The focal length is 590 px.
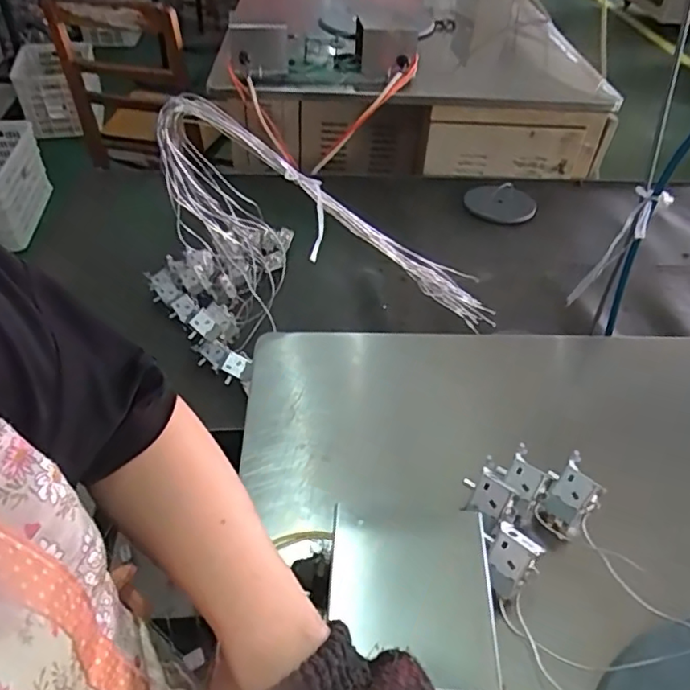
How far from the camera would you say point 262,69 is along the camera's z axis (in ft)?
3.794

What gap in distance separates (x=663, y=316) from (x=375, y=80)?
71.3cm

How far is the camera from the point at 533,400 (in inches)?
27.63

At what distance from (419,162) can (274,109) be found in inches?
14.79

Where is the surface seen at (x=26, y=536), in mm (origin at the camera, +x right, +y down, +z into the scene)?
(-125, 76, 232)

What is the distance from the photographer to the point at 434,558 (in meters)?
0.778

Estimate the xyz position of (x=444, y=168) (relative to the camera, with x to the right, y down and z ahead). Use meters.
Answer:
(0.214, -0.381, 1.271)

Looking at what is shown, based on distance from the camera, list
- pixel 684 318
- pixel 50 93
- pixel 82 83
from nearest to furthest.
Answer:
pixel 684 318 → pixel 82 83 → pixel 50 93

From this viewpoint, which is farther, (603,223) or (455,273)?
(603,223)

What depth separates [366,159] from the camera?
4.333 ft

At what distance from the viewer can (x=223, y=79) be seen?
1178 millimetres

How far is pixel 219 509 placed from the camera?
357mm

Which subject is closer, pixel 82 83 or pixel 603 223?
pixel 603 223

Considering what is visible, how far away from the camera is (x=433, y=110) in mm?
1162

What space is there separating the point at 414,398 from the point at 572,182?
2.806 feet

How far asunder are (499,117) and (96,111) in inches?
39.86

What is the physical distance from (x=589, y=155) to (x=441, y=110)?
37.6 cm

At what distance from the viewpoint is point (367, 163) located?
1323 millimetres

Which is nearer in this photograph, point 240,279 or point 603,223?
point 240,279

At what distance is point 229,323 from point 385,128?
2.033 ft

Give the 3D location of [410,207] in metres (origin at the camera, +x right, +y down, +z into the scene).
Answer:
(0.142, -0.297, 1.279)

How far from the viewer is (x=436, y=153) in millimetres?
1248

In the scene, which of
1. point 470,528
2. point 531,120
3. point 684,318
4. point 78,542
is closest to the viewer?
point 78,542
